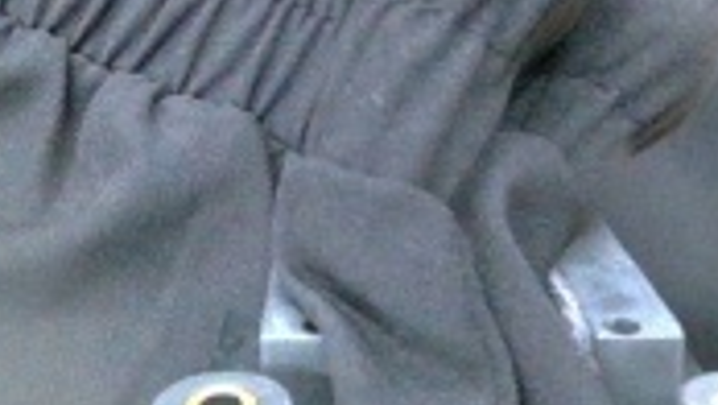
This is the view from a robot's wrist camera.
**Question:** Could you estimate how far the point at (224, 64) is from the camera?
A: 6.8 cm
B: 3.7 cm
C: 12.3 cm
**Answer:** C

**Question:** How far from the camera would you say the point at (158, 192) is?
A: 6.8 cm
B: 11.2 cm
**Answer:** B

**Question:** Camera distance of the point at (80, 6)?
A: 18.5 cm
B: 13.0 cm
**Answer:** B

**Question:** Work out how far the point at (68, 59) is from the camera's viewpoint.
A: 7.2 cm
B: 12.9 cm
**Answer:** B

